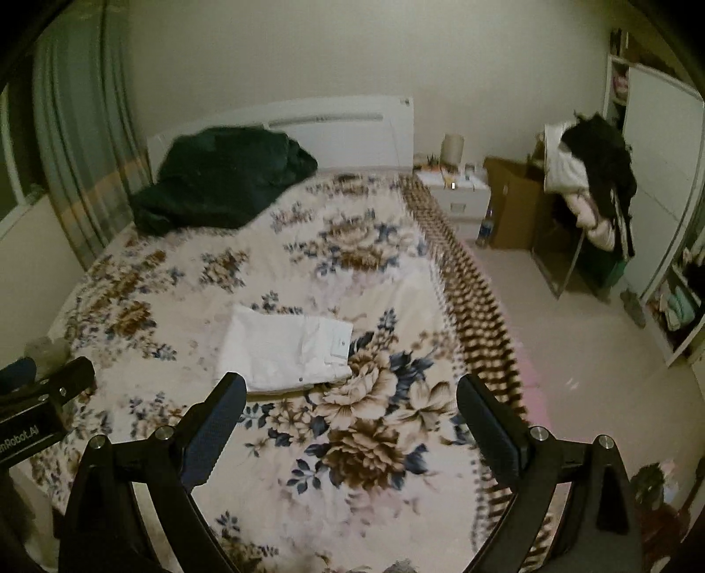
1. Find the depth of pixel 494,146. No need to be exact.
146 cm
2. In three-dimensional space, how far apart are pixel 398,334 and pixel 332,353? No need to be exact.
16 cm
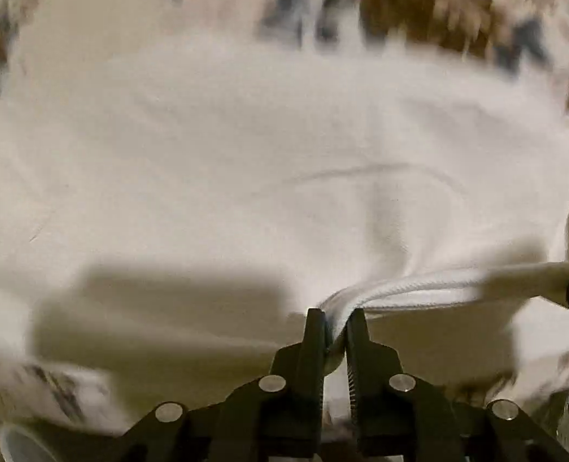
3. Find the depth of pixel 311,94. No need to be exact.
19 cm
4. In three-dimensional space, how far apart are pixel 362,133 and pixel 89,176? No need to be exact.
18 cm
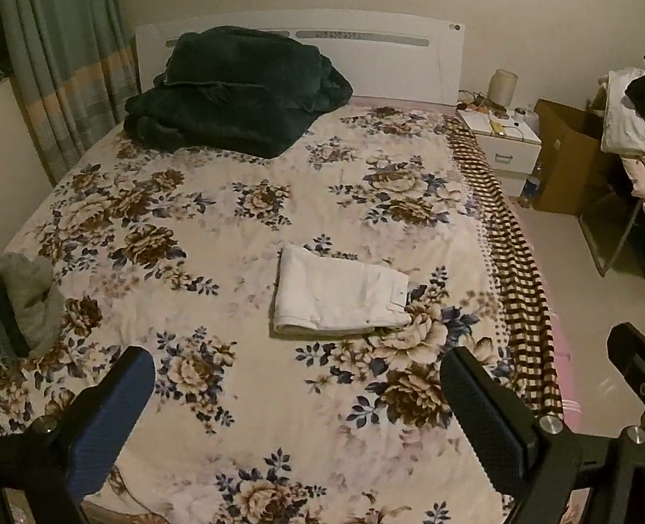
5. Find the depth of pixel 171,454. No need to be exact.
54 cm
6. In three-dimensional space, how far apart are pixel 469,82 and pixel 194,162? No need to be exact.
148 cm
